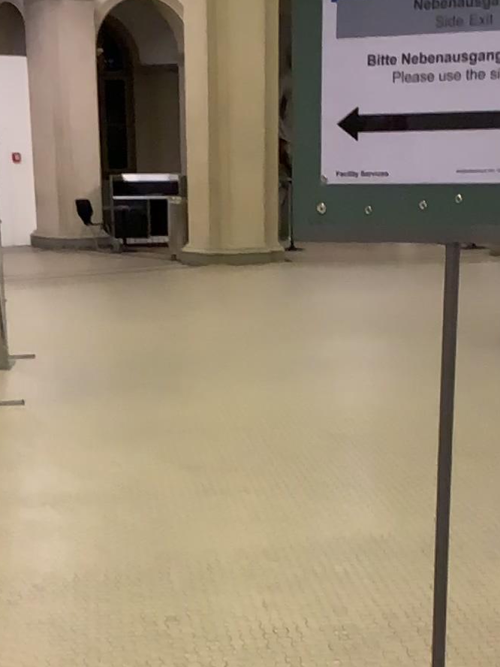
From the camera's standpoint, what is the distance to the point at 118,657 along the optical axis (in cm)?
366

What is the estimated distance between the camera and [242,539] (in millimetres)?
4718

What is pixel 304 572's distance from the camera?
14.3 ft

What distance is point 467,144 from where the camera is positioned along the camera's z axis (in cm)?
177

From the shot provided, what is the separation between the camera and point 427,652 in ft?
7.68

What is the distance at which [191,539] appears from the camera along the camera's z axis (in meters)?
4.72

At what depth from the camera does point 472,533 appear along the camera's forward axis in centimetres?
483

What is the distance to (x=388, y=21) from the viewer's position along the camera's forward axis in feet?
5.86

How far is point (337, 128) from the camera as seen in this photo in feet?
6.01
